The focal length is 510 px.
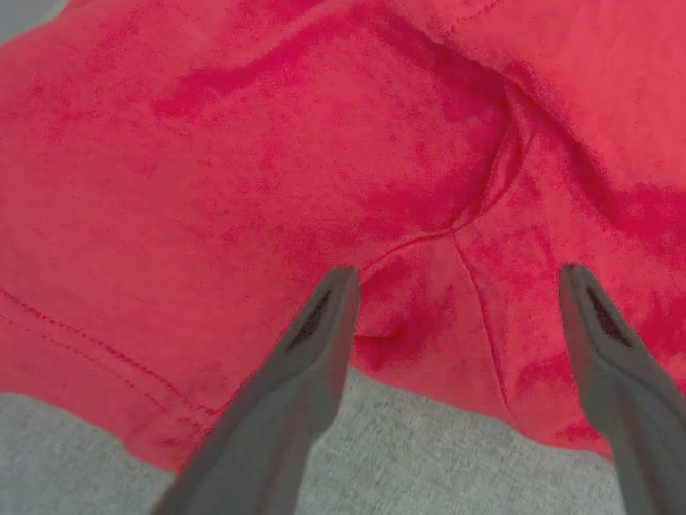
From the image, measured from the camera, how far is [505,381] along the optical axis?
13.4 cm

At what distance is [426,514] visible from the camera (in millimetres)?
137

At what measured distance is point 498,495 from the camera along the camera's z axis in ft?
0.45

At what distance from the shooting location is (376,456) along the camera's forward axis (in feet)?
0.46

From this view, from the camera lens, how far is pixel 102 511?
0.14 meters

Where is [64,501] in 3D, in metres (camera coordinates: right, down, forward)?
(-0.069, 0.061, 0.140)

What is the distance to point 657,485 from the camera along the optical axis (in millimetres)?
60

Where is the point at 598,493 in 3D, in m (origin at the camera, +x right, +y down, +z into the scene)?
(0.073, 0.069, 0.136)

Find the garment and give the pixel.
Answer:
(508, 101)

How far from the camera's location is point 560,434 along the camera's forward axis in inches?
5.25

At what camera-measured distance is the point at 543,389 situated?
132 mm
